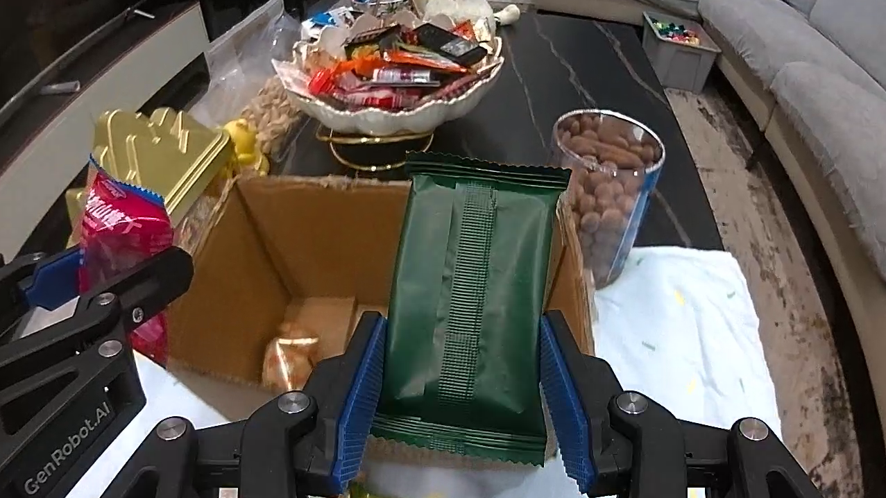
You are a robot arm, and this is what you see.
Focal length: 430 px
How wide does the dark green bar packet at [461, 384] measure, in centimetres? Digits only.
4.3
Please tell me whether the dark green bar packet at [461, 384] or the brown cardboard box at [295, 250] is farther from the camera.
brown cardboard box
Compute the norm of the vector from the brown cardboard box at [295, 250] to the dark green bar packet at [461, 384]. [centimetres] Digits only.
25.4
